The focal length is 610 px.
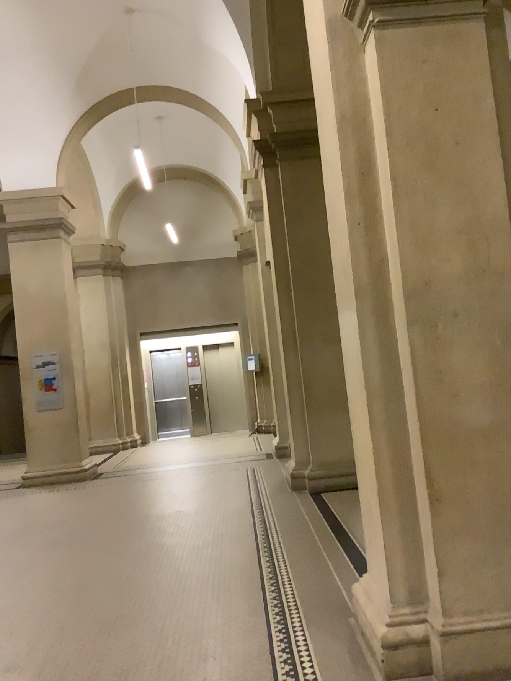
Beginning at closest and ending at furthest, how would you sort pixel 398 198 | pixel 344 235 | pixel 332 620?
pixel 398 198 < pixel 344 235 < pixel 332 620

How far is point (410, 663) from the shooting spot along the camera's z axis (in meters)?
2.80

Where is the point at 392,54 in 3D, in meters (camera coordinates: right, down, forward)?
(0.65, -1.35, 2.87)

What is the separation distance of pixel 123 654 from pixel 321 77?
330 centimetres

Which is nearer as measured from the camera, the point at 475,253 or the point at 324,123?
the point at 475,253

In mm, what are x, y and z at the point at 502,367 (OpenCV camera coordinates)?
(1135, 125, 2806)

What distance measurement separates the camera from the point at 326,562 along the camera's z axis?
4488 millimetres

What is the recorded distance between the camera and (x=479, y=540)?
9.07 feet

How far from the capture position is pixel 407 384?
113 inches

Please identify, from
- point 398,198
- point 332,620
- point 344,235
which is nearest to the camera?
point 398,198

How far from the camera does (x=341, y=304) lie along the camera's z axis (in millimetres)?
3128

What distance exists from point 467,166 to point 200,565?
11.3 ft

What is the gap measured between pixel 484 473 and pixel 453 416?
295 millimetres

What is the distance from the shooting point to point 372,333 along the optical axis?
3019mm

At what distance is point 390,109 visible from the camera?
2.85 m

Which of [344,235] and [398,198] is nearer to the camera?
[398,198]

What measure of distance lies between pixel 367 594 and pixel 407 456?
86 cm

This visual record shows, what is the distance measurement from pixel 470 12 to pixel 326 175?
3.28ft

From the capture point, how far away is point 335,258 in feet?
10.2

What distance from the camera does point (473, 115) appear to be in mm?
2861

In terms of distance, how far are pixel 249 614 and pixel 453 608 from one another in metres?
1.40

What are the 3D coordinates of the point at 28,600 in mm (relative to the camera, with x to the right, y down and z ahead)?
(-1580, 1806, 4281)
